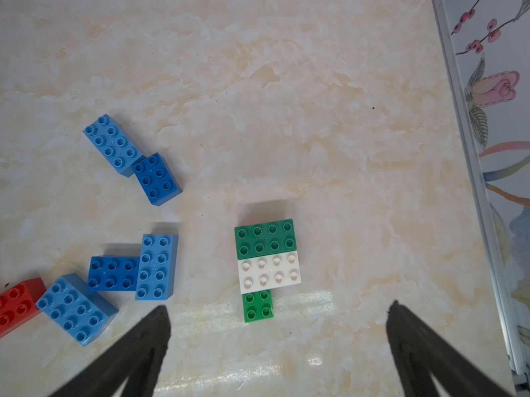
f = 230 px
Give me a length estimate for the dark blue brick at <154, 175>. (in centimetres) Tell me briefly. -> Roughly 5.2 centimeters.
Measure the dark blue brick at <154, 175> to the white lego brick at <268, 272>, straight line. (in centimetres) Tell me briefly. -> The distance is about 16.6 centimeters.
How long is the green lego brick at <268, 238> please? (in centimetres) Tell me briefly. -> It measures roughly 6.3 centimeters.
